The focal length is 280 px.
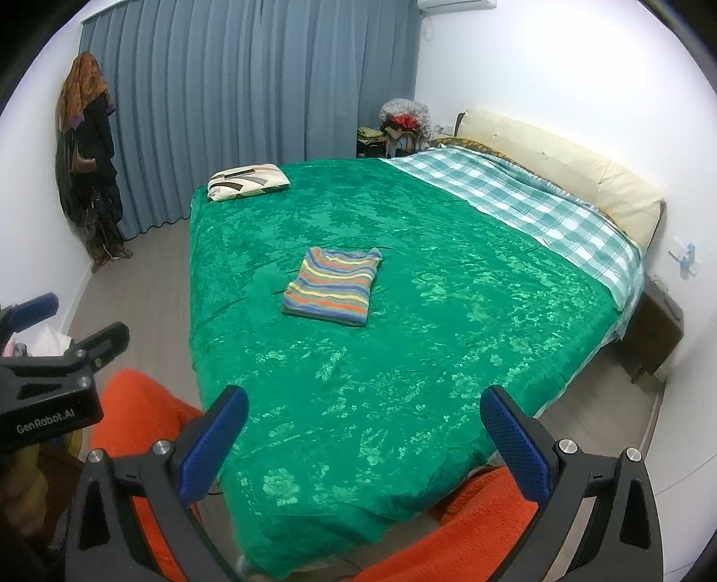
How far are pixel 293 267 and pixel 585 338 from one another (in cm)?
82.7

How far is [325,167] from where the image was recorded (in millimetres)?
1510

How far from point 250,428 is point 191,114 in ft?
7.581

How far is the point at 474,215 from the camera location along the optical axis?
1.115m

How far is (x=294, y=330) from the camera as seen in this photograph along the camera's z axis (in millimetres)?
552

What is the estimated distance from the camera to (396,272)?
2.379 ft

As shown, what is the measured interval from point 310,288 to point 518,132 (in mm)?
1773

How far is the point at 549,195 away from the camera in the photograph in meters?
1.209

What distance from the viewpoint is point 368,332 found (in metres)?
0.561

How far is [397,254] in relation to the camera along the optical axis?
0.792 meters

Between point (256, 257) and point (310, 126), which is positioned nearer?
point (256, 257)

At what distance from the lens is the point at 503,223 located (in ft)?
3.595

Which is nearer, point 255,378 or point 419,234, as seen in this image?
point 255,378

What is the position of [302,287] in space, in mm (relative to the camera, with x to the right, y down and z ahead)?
(-138, -43, 627)

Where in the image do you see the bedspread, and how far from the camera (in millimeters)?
(448, 278), 724 millimeters

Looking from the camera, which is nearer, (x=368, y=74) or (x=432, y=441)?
(x=432, y=441)

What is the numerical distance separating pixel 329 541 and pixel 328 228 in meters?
0.851

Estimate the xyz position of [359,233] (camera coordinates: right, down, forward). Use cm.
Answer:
(-1.1, -23.3, 87.8)
